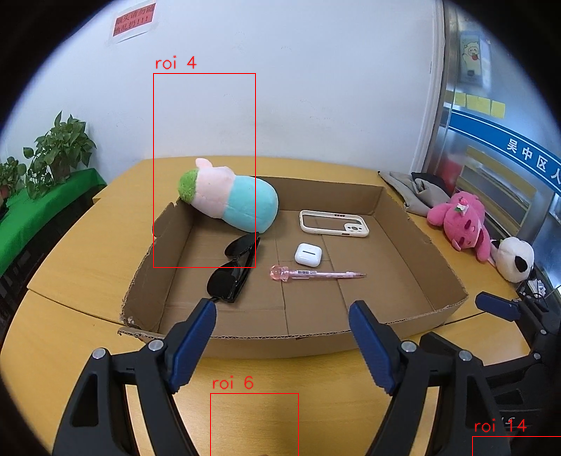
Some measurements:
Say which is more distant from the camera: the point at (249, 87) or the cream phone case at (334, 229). the point at (249, 87)
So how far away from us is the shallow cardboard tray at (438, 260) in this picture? approximately 28.3 centimetres
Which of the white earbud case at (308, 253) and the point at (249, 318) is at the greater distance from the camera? the white earbud case at (308, 253)
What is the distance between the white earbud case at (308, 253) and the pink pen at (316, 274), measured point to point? approximately 3.9 centimetres
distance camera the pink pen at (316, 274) approximately 32.4 centimetres
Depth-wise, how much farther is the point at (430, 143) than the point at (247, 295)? approximately 47.8 centimetres
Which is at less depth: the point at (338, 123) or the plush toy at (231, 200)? the plush toy at (231, 200)
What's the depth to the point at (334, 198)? approximately 46.1 centimetres
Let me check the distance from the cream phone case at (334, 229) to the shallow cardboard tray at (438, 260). approximately 21.7 centimetres
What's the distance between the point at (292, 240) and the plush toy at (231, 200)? approximately 13.3 centimetres
